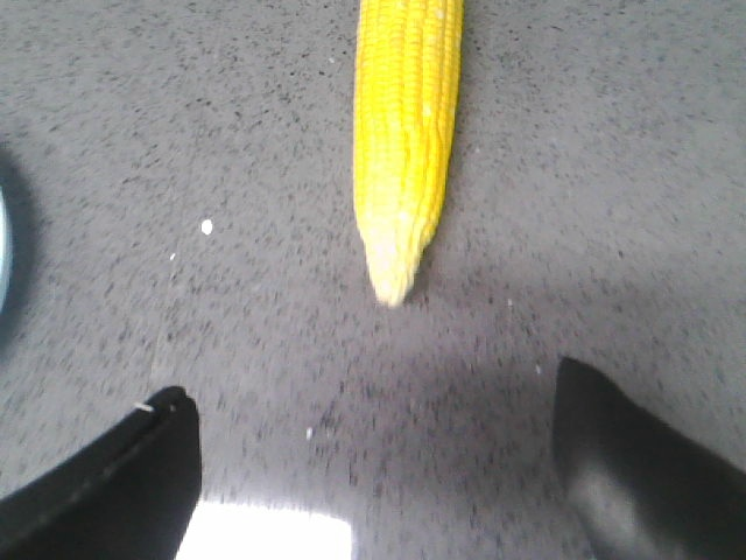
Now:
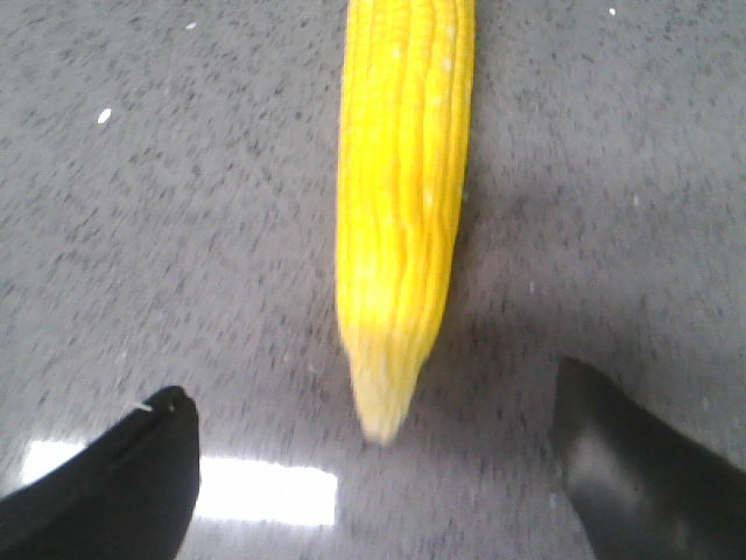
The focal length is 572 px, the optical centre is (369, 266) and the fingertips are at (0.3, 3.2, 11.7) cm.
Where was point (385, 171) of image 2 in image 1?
[392, 90]
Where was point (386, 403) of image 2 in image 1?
[395, 271]
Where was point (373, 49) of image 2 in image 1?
[382, 4]
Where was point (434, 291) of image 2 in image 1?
[432, 184]
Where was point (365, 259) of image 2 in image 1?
[376, 157]
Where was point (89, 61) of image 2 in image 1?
[153, 34]
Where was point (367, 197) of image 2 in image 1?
[378, 111]
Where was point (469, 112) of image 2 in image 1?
[459, 55]
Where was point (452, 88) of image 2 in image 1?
[445, 32]
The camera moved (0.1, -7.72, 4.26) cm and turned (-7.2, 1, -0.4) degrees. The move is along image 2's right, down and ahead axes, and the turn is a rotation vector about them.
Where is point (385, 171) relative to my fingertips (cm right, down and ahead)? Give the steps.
In image 1: (392, 90)
Lens distortion: small
Without the rotation = (392, 90) rotated by (7.2, -1, 0.4) degrees = (384, 8)
Shift in y = 8 - 171 = -163 px
Pixels from centre = 8 - 266 = -258 px
Depth = (focal length * move down - pixels from centre * move ahead) / shift = (572 * (-7.72) - (-258) * 4.26) / (-163) = (-4415.84 - (-1099.08)) / (-163) = -3316.76 / (-163) = 20.3 cm
Right of the camera = (x - centre x) * depth / focal length = (385 - 369) * 20.3 / 572 = 0.6 cm
Down from the camera = (y - centre y) * depth / focal length = (171 - 266) * 20.3 / 572 = -3.4 cm
Offset = (right, down, depth) - fingertips = (0.6, -3.4, 20.3) - (0.3, 3.2, 11.7) = (0.3, -6.6, 8.6) cm
Between the fingers? no
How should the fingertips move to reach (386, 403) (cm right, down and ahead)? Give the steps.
In image 1: (395, 271)
Lens distortion: small
Without the rotation = (395, 271) rotated by (7.2, -1, 0.4) degrees = (385, 199)
Shift in y = 199 - 403 = -204 px
Pixels from centre = 199 - 266 = -67 px
Depth = (focal length * move down - pixels from centre * move ahead) / shift = (572 * (-7.72) - (-67) * 4.26) / (-204) = (-4415.84 - (-285.42)) / (-204) = -4130.42 / (-204) = 20.2 cm
Right of the camera = (x - centre x) * depth / focal length = (386 - 369) * 20.2 / 572 = 0.6 cm
Down from the camera = (y - centre y) * depth / focal length = (403 - 266) * 20.2 / 572 = 4.8 cm
Offset = (right, down, depth) - fingertips = (0.6, 4.8, 20.2) - (0.3, 3.2, 11.7) = (0.3, 1.6, 8.5) cm
Between the fingers? no
